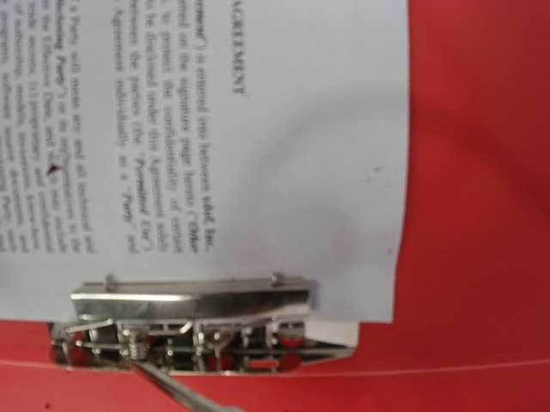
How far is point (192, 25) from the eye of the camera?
4.14 inches

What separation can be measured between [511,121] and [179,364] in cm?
11.6

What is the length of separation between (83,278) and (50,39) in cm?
6.8

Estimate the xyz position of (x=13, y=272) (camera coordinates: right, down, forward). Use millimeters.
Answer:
(-77, 20, 120)

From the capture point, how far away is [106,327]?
0.120 metres

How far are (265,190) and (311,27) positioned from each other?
0.141 feet

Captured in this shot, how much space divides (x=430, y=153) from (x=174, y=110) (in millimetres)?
68

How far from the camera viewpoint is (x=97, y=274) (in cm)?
11.8

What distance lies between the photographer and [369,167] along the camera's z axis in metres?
0.110

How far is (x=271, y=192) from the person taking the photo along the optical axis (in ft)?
0.365

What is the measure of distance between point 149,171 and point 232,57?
37 mm

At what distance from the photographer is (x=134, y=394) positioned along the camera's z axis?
129 mm

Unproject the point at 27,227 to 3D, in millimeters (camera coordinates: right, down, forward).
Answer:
(-70, 6, 117)

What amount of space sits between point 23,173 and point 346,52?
94 millimetres

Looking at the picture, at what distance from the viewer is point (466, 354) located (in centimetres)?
12.3

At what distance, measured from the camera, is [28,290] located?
0.121 metres

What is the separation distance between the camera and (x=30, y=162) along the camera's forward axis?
113 millimetres

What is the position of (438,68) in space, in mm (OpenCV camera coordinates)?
(43, -36, 106)
